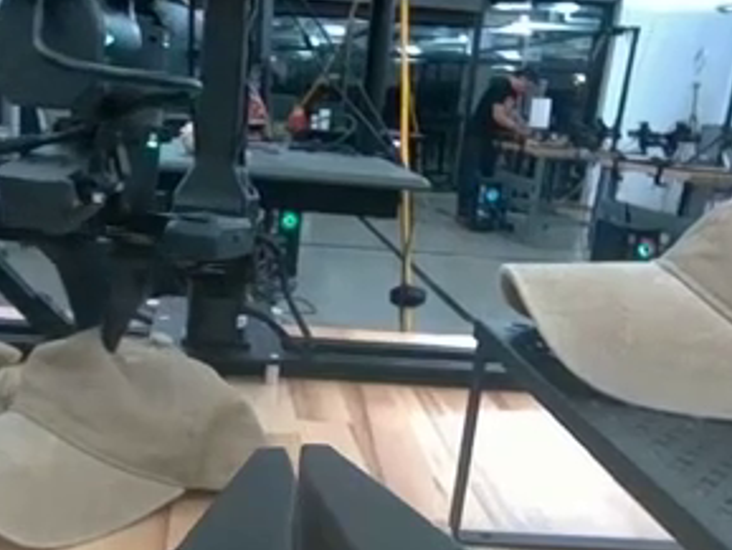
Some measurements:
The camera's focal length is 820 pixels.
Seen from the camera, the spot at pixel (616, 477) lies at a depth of 32.4 cm.
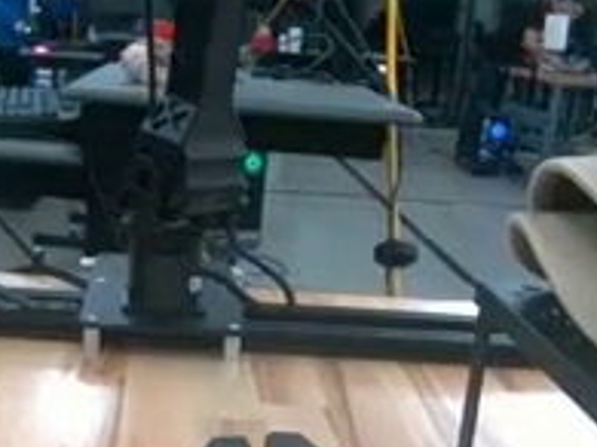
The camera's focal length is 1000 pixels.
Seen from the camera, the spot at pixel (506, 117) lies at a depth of 512.1 cm.
